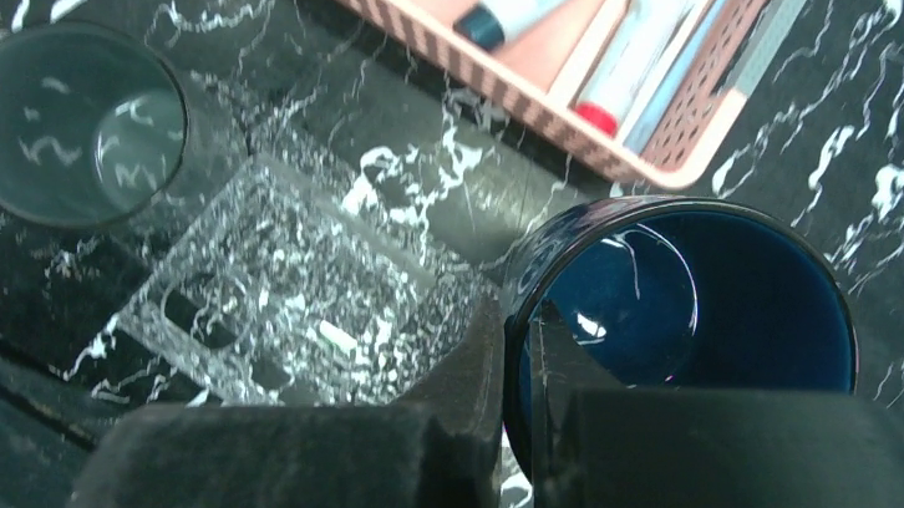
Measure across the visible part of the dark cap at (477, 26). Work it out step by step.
True size ~ 2.6 cm
Edges: (466, 12), (495, 48)
Size in pixels = sqrt((495 - 466)**2 + (48 - 12)**2) = 46 px
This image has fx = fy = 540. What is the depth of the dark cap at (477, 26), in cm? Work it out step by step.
Depth = focal length * true size / size in pixels = 540 * 2.6 / 46 = 30.5 cm
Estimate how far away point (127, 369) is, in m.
0.309
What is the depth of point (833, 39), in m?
0.381
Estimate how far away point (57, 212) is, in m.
0.236
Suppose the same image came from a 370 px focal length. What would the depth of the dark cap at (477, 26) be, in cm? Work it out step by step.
Depth = focal length * true size / size in pixels = 370 * 2.6 / 46 = 20.9 cm
